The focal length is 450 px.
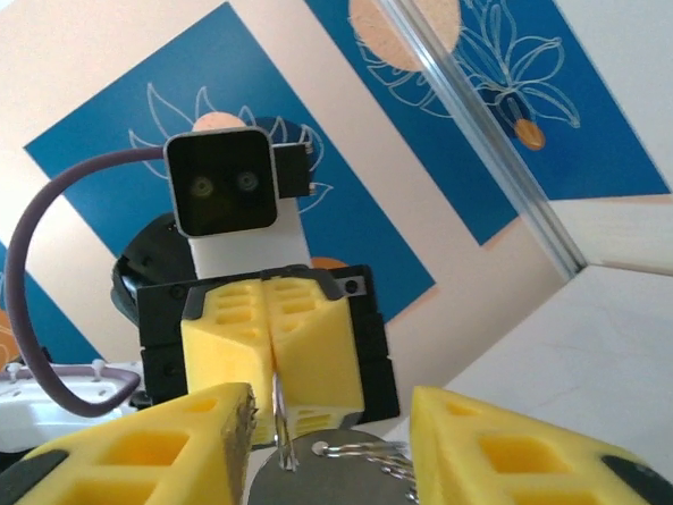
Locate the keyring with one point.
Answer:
(279, 423)

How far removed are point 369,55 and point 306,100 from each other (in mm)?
139

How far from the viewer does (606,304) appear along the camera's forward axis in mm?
685

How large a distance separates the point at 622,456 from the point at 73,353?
0.839 metres

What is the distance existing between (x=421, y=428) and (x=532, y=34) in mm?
649

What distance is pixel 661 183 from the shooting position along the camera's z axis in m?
0.577

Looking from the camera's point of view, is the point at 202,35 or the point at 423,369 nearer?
the point at 202,35

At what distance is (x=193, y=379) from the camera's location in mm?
122

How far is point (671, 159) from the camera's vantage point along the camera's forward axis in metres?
0.540

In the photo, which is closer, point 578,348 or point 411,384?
point 578,348

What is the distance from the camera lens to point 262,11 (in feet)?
2.460

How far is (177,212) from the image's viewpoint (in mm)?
178

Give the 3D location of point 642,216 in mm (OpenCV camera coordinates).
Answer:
(438, -52, 641)

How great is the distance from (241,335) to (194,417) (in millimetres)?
44

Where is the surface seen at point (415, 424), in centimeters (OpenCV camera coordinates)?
(1.6, 3.5, 9.2)

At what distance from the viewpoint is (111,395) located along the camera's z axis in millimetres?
294

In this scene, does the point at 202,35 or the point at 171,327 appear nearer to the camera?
the point at 171,327

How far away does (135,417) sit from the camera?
0.074m
